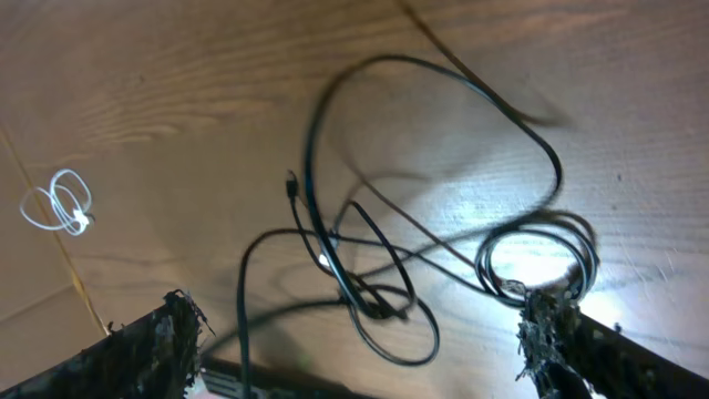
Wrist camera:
What's the length of the vector from the spot at (670,27) to the spot at (401,71) (centimetres)?
=> 17.0cm
depth from camera for the spot at (415,109)
Answer in centimetres.
=> 30.0cm
between the spot at (101,326) and the spot at (414,235) which is further from camera
=> The spot at (101,326)
dist the spot at (101,326) to the spot at (377,79) (centimetres)?
=> 88.2cm
Straight-line distance, the spot at (415,109) to the spot at (414,235) (centimetres)?
=> 11.9cm
Tell me the distance from the viewpoint to the spot at (401,71). Answer in centimetres.
=> 29.4cm
